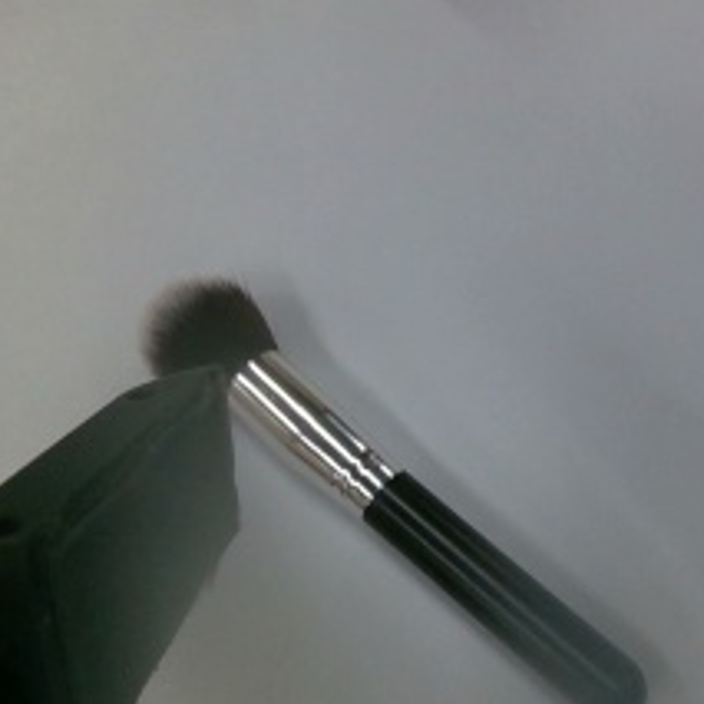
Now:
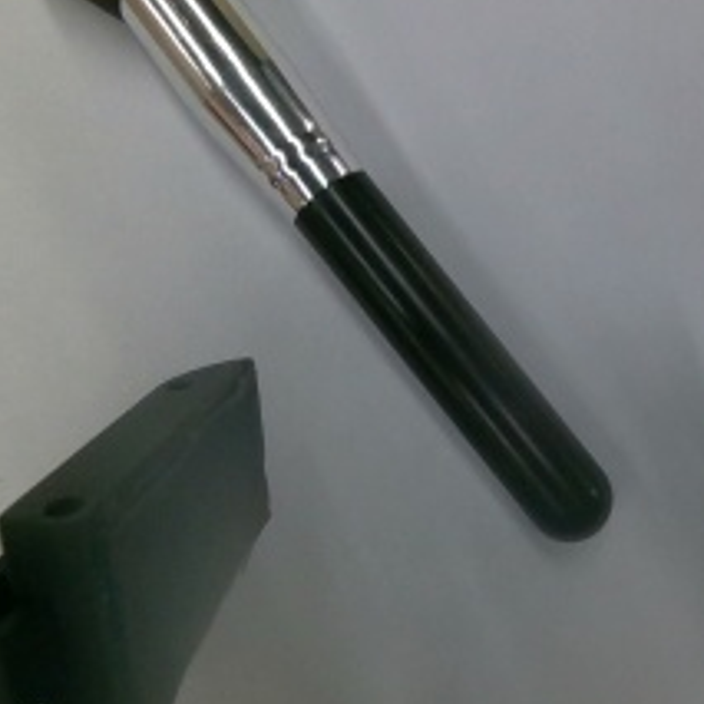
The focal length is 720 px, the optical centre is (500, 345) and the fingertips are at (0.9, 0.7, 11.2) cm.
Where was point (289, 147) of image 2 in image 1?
[351, 465]
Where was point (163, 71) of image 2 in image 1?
[255, 431]
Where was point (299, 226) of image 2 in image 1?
[367, 521]
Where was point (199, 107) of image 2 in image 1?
[284, 451]
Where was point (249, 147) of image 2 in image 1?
[322, 471]
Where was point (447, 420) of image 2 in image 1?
[501, 650]
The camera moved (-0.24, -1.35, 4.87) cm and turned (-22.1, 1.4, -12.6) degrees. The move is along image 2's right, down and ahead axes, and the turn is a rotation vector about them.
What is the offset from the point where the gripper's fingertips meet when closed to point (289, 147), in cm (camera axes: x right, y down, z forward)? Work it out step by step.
Match in image 1: (351, 465)
Lens distortion: small
With the camera's turn undone = (351, 465) rotated by (22.1, -1.4, 12.6) degrees = (337, 147)
Parallax in x = 337 - 289 = 48 px
Pixels from centre = 337 - 500 = -163 px
Depth = (focal length × move right - pixels from centre × move ahead) / parallax = (720 × (-0.24) - (-163) × 4.87) / 48 = (-172.8 - (-793.81)) / 48 = 621.01 / 48 = 12.9 cm
Right of the camera = (x - centre x) × depth / focal length = (289 - 500) × 12.9 / 720 = -3.8 cm
Down from the camera = (y - centre y) × depth / focal length = (147 - 345) × 12.9 / 720 = -3.5 cm
From the fingertips = (right, down, depth) - fingertips = (-3.8, -3.5, 12.9) - (0.9, 0.7, 11.2) = (-4.7, -4.2, 1.7) cm
Would the fingertips close on that exact spot? no
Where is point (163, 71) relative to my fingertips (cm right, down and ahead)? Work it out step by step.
Match in image 1: (255, 431)
Lens distortion: small
With the camera's turn undone = (255, 431) rotated by (22.1, -1.4, 12.6) degrees = (242, 88)
Parallax in x = 242 - 163 = 79 px
Pixels from centre = 242 - 500 = -258 px
Depth = (focal length × move right - pixels from centre × move ahead) / parallax = (720 × (-0.24) - (-258) × 4.87) / 79 = (-172.8 - (-1256.46)) / 79 = 1083.66 / 79 = 13.7 cm
Right of the camera = (x - centre x) × depth / focal length = (163 - 500) × 13.7 / 720 = -6.4 cm
Down from the camera = (y - centre y) × depth / focal length = (71 - 345) × 13.7 / 720 = -5.2 cm
From the fingertips = (right, down, depth) - fingertips = (-6.4, -5.2, 13.7) - (0.9, 0.7, 11.2) = (-7.3, -5.9, 2.5) cm
Would the fingertips close on that exact spot? no
